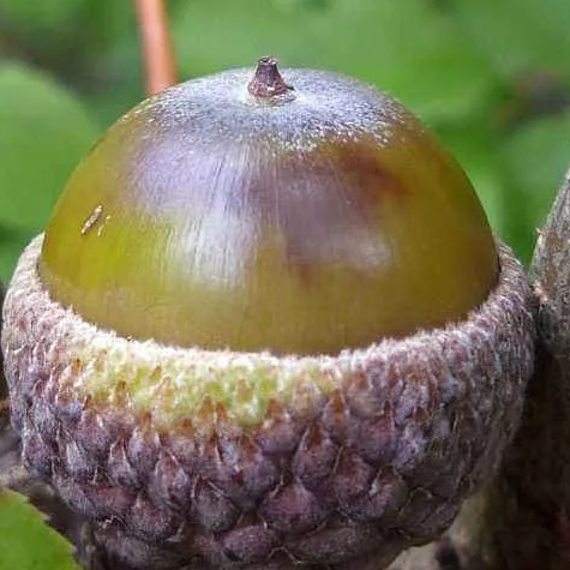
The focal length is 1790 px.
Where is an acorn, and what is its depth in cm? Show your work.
Position in the image: (268, 333)
Edge pixels: (85, 519), (443, 150)
Size in the image = √((443 - 85)² + (519 - 150)²) = 514 px
Actual size ≈ 2.1 cm
Depth = focal length × actual size / size in the image = 1790 × 2.1 / 514 = 7.3 cm
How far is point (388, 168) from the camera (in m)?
0.073
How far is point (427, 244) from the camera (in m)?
0.072
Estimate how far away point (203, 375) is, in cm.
7.1
